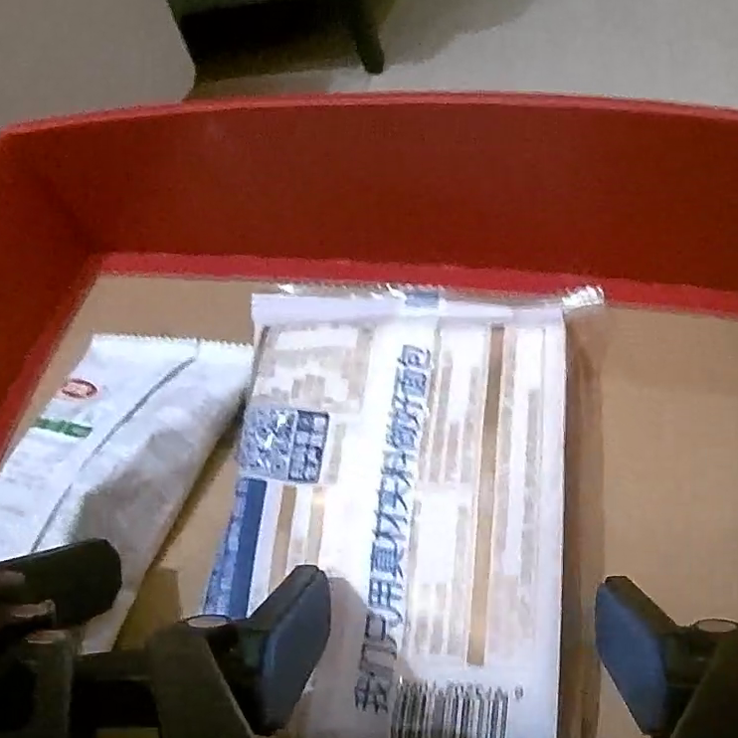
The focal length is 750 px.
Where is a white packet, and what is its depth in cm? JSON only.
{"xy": [377, 459], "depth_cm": 18.0}
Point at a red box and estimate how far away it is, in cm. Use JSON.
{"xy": [675, 207], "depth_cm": 19.3}
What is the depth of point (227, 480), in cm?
19.9
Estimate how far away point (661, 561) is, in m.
0.180
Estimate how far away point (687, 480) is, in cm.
19.0
